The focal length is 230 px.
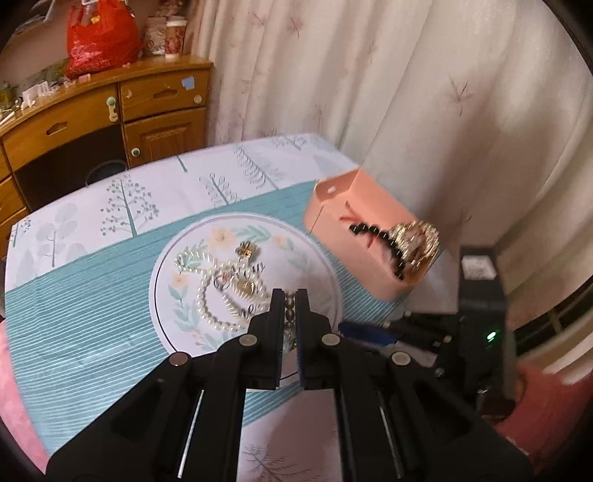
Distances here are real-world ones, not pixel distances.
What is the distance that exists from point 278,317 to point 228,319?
145 millimetres

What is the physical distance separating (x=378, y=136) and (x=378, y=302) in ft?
1.255

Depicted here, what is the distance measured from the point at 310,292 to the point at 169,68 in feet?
2.906

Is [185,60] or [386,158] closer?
[386,158]

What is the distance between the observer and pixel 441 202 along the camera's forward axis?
0.405 metres

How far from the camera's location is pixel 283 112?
2.141 ft

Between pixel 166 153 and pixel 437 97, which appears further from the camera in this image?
pixel 166 153

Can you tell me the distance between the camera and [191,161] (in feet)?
1.230

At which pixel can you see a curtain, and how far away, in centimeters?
(389, 93), 39.8 centimeters

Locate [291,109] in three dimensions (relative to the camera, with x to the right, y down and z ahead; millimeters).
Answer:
(0, -391, 631)

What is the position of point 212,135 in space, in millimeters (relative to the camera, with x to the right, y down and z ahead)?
(-377, -478, 964)

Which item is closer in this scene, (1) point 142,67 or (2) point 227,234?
(2) point 227,234

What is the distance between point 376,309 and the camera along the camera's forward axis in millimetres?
266

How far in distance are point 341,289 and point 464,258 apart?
0.563ft

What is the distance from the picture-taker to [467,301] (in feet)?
0.284

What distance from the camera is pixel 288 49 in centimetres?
51.1

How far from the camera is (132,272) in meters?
0.217

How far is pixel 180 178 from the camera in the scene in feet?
1.112
